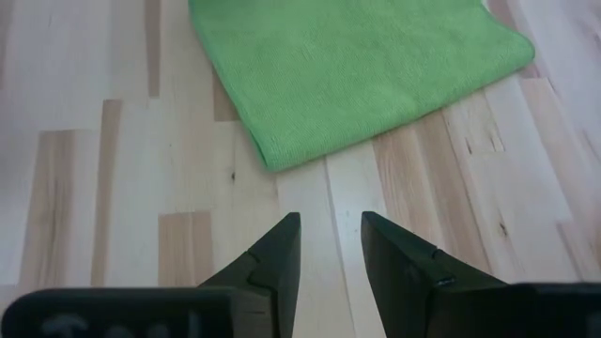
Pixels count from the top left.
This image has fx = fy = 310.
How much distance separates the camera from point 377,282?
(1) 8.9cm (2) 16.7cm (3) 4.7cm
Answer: 1
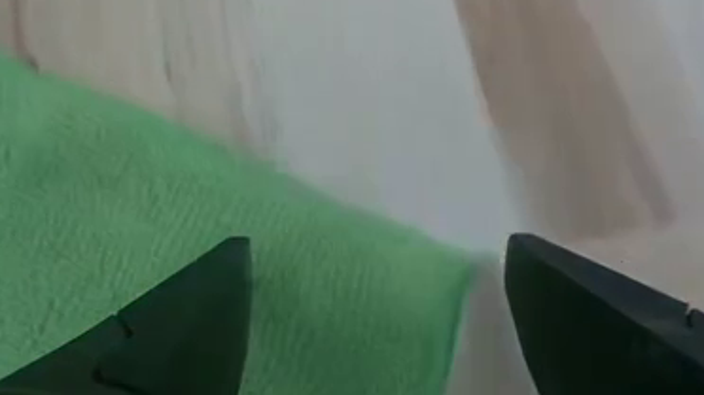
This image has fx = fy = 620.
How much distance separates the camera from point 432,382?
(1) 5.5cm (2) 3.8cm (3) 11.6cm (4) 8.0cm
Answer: 3
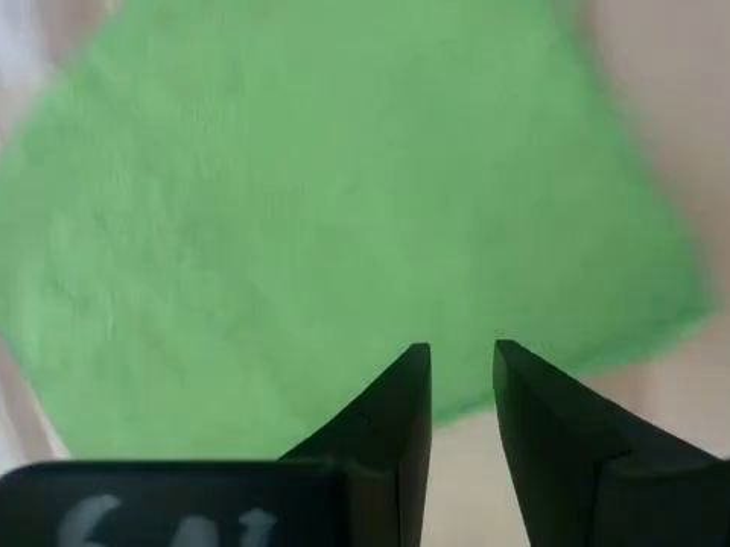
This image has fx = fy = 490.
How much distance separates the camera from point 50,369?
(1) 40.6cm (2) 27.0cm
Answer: 2
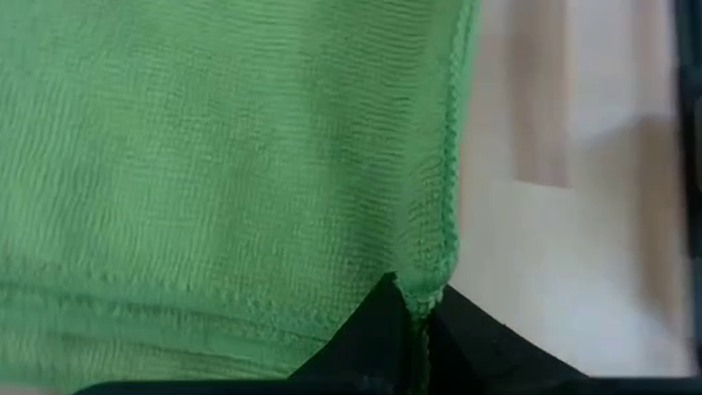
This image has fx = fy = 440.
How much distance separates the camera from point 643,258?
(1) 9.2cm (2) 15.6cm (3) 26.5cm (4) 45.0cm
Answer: 2
